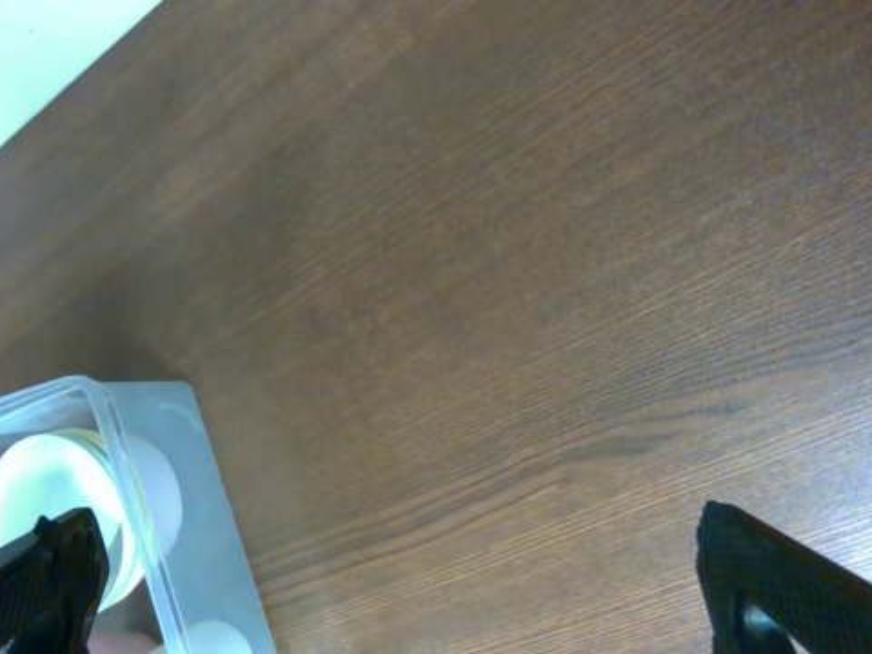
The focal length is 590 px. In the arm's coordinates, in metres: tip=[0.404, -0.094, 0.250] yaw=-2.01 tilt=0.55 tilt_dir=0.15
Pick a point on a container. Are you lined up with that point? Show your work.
Container: at (131, 420)
Where the gripper would land: (535, 395)
Gap right in the picture ≈ -0.224 m
Gap up in the picture ≈ -0.017 m
Picture right, in the arm's axes = (cos(yaw), sin(yaw)) = (cos(-2.01), sin(-2.01)) = (-0.425, -0.905)
Picture up, in the arm's axes = (-sin(yaw), cos(yaw)) = (0.905, -0.425)
Move = gap right × picture right + gap up × picture up = -0.224 × (-0.425, -0.905) + (-0.017) × (0.905, -0.425) = (0.080, 0.210) m
Goal = tip + move = (0.404, -0.094) + (0.080, 0.210) = (0.484, 0.116) m
Length of the move = √(0.080² + 0.210²) = 0.225 m
Lined up (within 0.02 m)? 0.225 ≥ 0.02, so no
